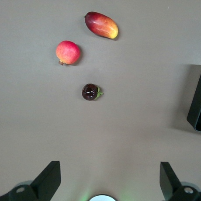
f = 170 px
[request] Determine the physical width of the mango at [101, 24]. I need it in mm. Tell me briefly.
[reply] That'd be about 65mm.
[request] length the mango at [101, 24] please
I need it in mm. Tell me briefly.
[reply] close to 122mm
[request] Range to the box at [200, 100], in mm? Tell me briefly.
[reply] 568mm, roughly.
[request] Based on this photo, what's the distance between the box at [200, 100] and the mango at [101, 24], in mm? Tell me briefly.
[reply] Approximately 417mm.
